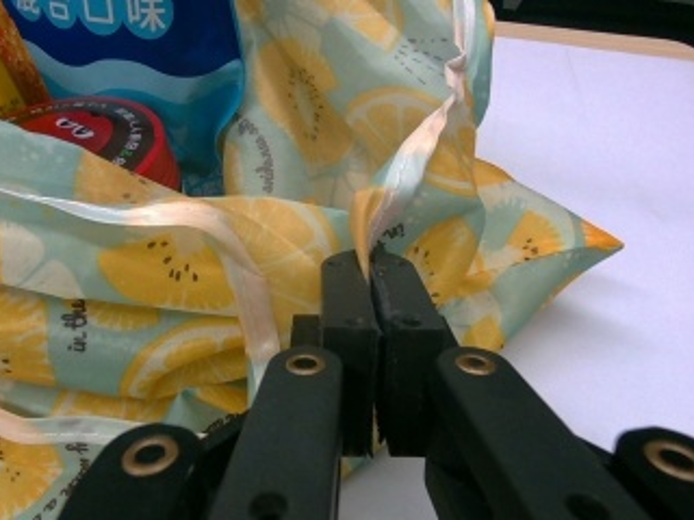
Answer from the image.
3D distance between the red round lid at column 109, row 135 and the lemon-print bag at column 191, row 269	2.5 inches
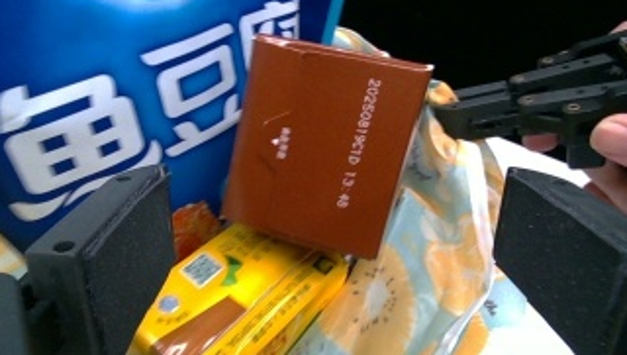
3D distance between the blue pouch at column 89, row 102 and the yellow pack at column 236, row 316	2.8 inches
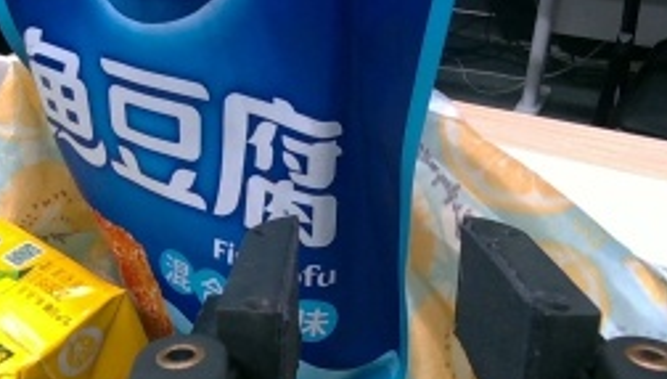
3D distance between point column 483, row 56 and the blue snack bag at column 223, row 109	80.3 inches
